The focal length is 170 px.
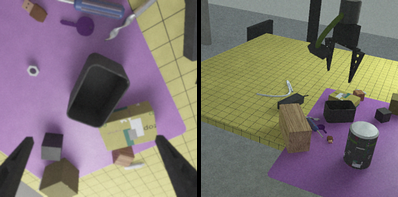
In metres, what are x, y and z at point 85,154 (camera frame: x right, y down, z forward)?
(-0.028, 0.124, 0.372)

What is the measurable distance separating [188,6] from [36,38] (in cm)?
21.0

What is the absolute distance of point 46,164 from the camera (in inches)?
15.20

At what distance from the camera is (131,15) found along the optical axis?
0.22m

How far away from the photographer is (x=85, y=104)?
0.30 metres

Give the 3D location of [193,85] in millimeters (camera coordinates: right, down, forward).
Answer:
(164, -22, 294)

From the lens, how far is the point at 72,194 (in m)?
0.35

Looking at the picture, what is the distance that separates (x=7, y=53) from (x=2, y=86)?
6.1cm

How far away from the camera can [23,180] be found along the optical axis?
0.41 meters

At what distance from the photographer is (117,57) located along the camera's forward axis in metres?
0.26

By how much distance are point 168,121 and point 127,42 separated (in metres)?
0.18

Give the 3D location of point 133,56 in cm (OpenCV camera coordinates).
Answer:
(5.4, -6.6, 26.0)

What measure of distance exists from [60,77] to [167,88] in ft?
0.60

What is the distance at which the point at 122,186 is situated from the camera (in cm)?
44.4

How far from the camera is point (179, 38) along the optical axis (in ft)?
0.82

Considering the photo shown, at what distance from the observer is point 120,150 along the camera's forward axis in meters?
0.34
